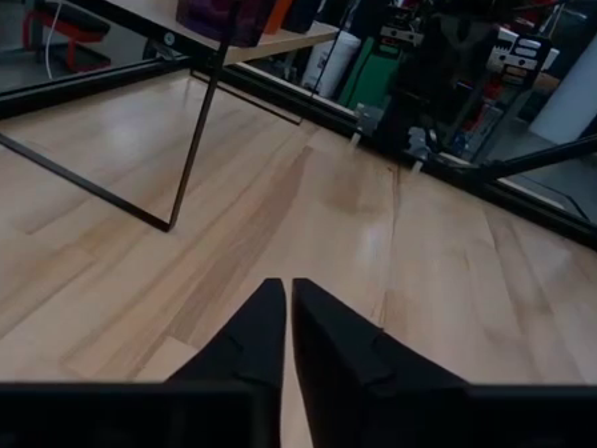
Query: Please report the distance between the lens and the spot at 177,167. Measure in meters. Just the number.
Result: 0.434
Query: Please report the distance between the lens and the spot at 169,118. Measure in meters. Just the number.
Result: 0.530
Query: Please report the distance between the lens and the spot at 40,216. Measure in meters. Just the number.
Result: 0.293
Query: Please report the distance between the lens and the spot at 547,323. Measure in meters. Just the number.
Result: 0.466
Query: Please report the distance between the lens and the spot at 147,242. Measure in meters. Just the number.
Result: 0.319
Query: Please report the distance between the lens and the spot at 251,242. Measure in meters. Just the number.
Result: 0.376
